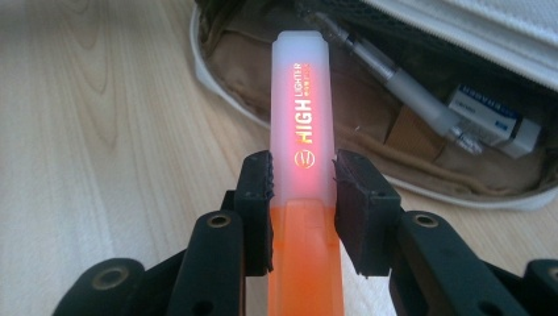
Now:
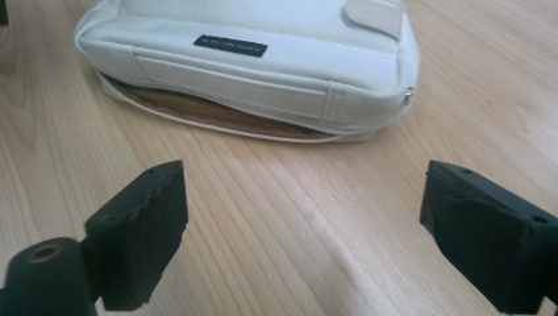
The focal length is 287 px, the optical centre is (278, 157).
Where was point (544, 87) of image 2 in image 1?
out of view
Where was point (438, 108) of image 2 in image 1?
out of view
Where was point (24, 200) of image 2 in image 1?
[103, 219]
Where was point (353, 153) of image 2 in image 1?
[518, 223]
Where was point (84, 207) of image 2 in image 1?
[173, 241]
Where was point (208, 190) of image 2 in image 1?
hidden
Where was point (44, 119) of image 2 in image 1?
[126, 113]
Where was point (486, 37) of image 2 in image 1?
out of view
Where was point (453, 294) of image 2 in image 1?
out of view
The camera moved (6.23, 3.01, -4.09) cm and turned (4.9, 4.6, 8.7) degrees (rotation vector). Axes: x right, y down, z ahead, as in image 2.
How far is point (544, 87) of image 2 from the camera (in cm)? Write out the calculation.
Match in image 1: out of view, so can't triangulate
Depth by eye ≈ 21.3 cm
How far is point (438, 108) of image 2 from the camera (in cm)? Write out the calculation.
Match in image 1: out of view, so can't triangulate
Depth by eye ≈ 20.4 cm
